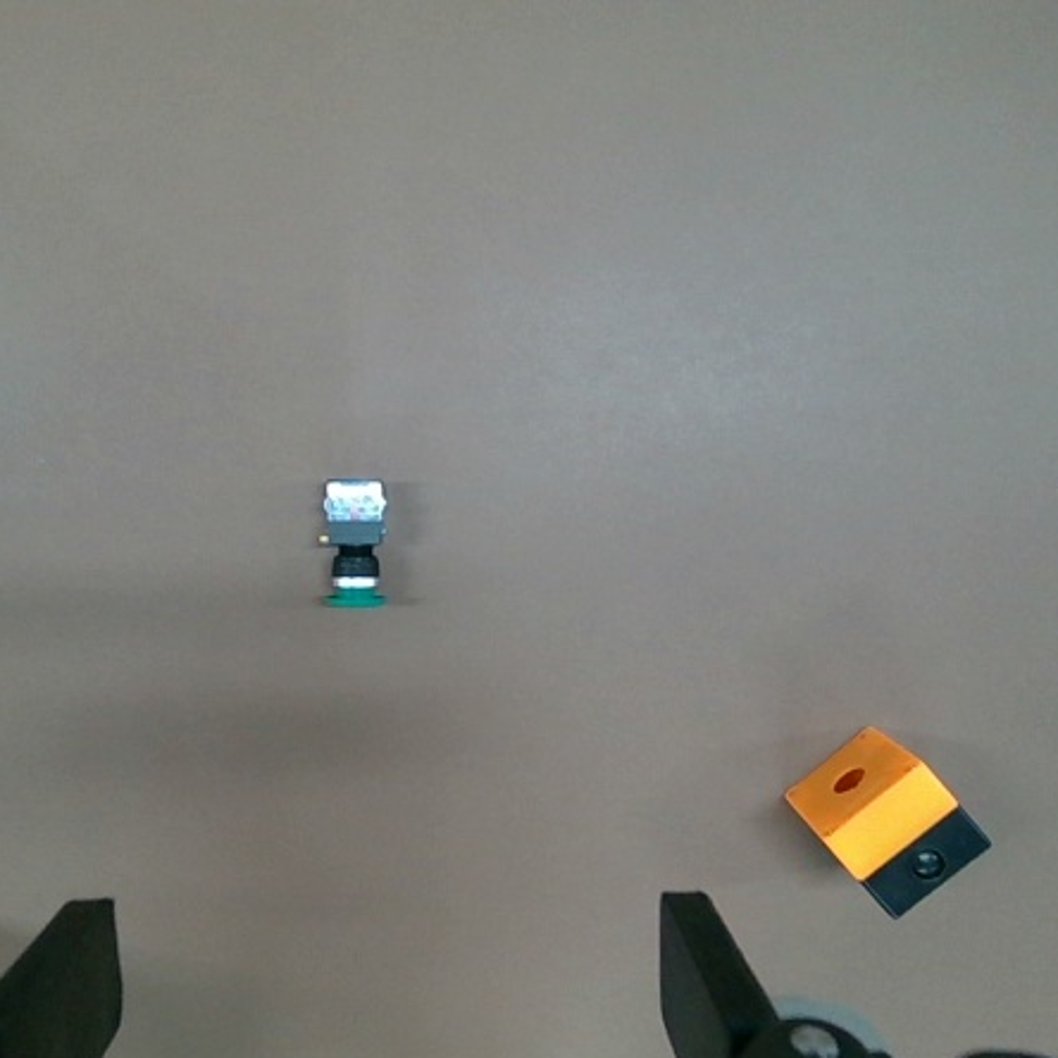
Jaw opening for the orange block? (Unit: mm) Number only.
71
